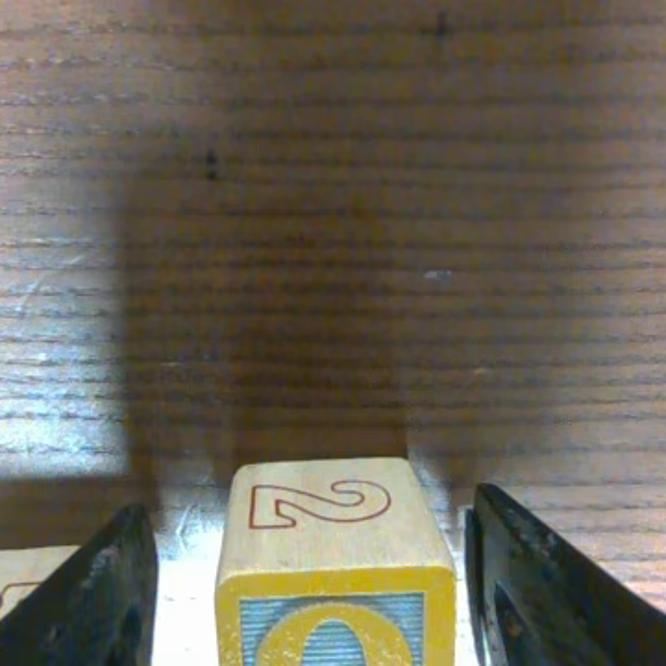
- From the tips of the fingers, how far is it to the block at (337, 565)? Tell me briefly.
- Measured from the fingertips, the block at (337, 565) is 2.2cm away.
